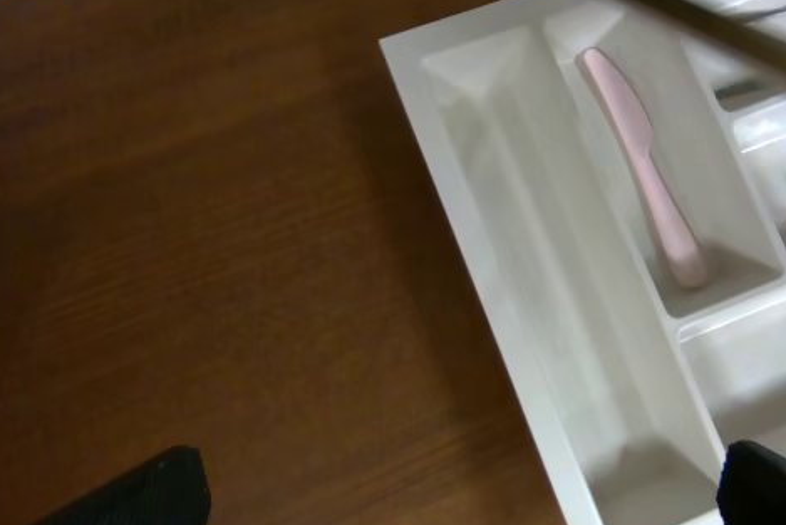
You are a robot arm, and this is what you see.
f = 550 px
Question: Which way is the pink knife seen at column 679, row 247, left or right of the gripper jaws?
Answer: right

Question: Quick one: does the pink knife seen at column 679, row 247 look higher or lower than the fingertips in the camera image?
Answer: higher

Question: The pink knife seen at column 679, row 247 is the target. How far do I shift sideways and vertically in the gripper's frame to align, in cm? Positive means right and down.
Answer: 13.9, 6.5

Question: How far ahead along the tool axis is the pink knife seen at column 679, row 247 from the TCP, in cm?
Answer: 26.0

